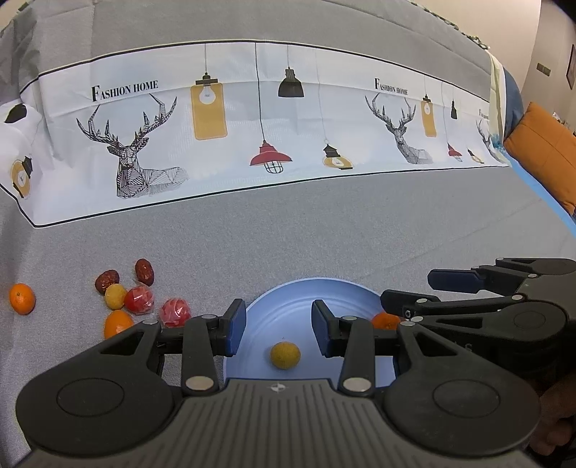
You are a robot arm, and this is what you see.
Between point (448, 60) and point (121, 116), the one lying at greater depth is point (448, 60).
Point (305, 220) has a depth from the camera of 15 in.
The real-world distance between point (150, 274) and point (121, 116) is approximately 12 in.
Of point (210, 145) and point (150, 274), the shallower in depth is point (150, 274).
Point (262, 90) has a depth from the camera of 18 in.
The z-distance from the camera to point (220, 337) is 4 in.
